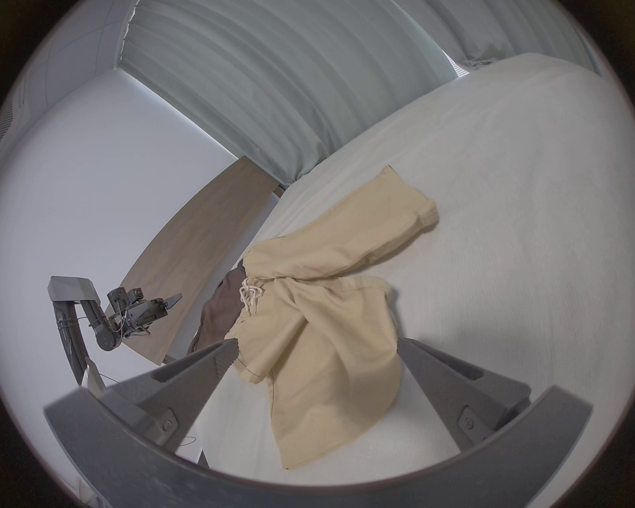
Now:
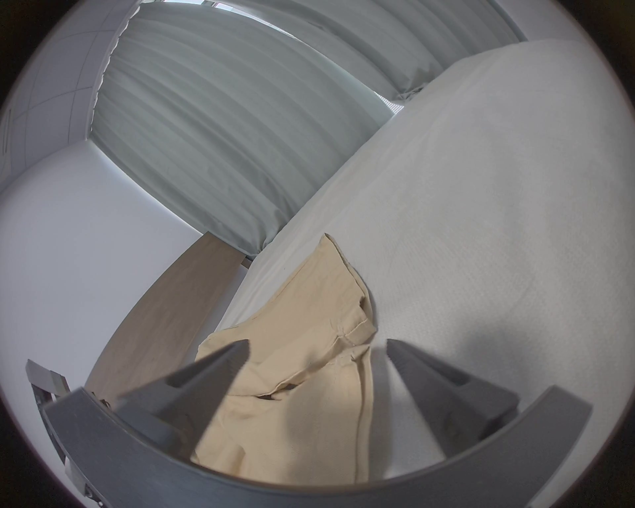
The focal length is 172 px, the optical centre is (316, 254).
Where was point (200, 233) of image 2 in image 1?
[236, 157]
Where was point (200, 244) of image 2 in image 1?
[235, 167]
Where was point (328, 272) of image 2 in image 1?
[394, 191]
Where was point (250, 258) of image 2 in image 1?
[283, 187]
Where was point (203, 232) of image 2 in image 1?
[239, 156]
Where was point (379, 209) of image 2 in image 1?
[440, 155]
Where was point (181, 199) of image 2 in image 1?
[220, 122]
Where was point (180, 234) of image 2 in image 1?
[215, 156]
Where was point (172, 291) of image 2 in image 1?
[206, 209]
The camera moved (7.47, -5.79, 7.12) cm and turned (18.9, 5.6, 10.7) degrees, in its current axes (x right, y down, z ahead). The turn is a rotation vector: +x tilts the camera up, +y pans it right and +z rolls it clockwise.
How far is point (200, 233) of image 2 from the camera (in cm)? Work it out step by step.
Same point in image 1: (236, 157)
Lens distortion: too large to triangulate
Depth by eye: about 128.3 cm
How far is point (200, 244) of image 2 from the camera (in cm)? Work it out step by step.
Same point in image 1: (235, 167)
Lens distortion: too large to triangulate
Depth by eye: about 117.2 cm
